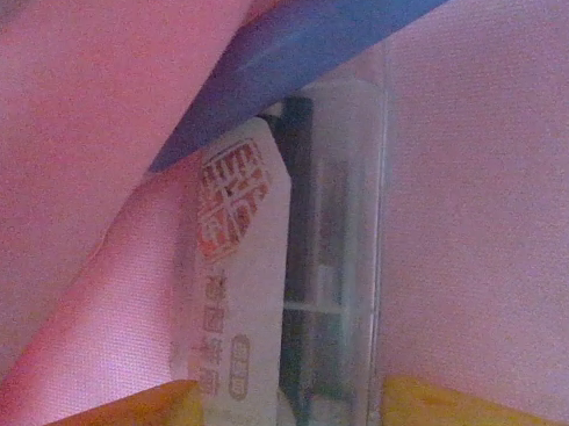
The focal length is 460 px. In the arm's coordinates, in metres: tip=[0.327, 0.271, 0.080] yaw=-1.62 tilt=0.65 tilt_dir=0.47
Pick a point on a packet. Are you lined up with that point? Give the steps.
Packet: at (357, 243)
Spot straight below the gripper: (292, 403)
Offset right in the picture ≈ 0.012 m
Offset up in the picture ≈ 0.033 m
Picture right, in the arm's axes = (cos(yaw), sin(yaw)) = (cos(-1.62), sin(-1.62)) = (-0.049, -0.999)
Picture up, in the arm's axes = (-sin(yaw), cos(yaw)) = (0.999, -0.049)
Move = offset right × picture right + offset up × picture up = 0.012 × (-0.049, -0.999) + 0.033 × (0.999, -0.049) = (0.032, -0.014) m
Target = tip + move = (0.327, 0.271) + (0.032, -0.014) = (0.359, 0.257) m
Distance to move = √(0.032² + (-0.014)²) = 0.035 m
Lined up (within 0.02 m)? 0.035 ≥ 0.02, so no
